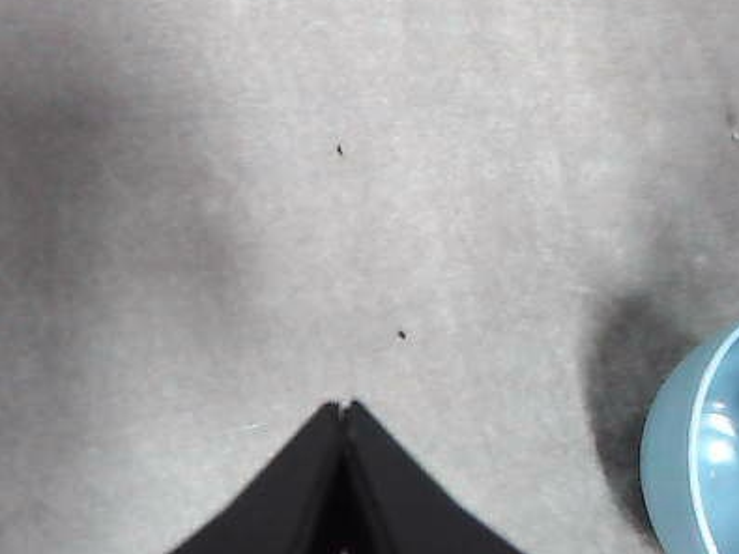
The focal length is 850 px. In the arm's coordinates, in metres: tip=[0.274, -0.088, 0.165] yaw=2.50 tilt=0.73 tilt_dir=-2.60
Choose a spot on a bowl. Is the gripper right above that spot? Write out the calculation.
Bowl: pixel (724, 517)
Going straight down, the gripper lands at: (190, 480)
Offset right in the image ≈ 0.209 m
Offset up in the image ≈ -0.012 m
Image right, in the arm's axes = (cos(yaw), sin(yaw)) = (cos(2.50), sin(2.50)) = (-0.801, 0.598)
Image up, in the arm's axes = (-sin(yaw), cos(yaw)) = (-0.598, -0.801)
Move = offset right · image right + offset up · image up = 0.209 · (-0.801, 0.598) + (-0.012) · (-0.598, -0.801) = (-0.160, 0.135) m
New position = tip + move = (0.274, -0.088) + (-0.160, 0.135) = (0.114, 0.047) m
Distance to move = √((-0.160)² + 0.135²) = 0.209 m
Lined up (within 0.02 m)? 0.209 ≥ 0.02, so no
